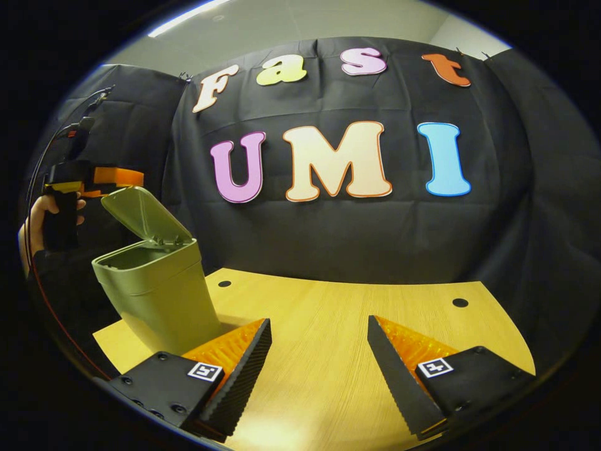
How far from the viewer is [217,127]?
77.1cm

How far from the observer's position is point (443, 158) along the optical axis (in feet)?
1.694

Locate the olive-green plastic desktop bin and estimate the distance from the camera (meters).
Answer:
(162, 300), 0.262 meters

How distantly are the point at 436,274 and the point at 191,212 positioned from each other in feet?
3.690

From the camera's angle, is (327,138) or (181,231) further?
(327,138)

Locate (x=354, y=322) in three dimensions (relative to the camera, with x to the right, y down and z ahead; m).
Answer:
(0.142, 0.299, 0.467)

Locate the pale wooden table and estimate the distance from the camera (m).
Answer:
[344,300], 0.581 m

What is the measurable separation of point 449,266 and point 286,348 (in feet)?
2.061

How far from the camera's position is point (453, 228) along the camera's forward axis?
1.773ft

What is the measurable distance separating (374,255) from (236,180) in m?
0.629

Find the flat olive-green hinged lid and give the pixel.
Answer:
[146, 216]

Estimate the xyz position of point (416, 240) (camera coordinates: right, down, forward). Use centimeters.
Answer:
(39.3, 5.5, 59.8)

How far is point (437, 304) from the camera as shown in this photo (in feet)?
1.540

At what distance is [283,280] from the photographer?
74.9cm

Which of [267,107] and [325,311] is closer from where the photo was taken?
[325,311]

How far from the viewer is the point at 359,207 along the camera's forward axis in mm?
648

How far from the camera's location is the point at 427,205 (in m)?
0.565

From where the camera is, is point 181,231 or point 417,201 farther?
point 417,201

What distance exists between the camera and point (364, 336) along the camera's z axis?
0.404 meters

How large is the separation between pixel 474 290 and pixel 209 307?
845 millimetres
